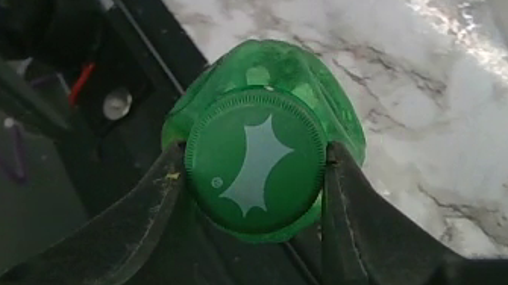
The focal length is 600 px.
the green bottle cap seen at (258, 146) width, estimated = 0.03 metres
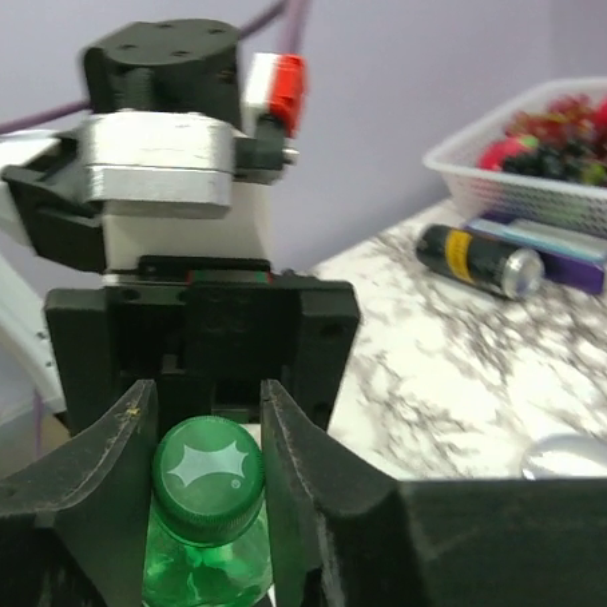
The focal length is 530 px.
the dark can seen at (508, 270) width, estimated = 0.06 metres
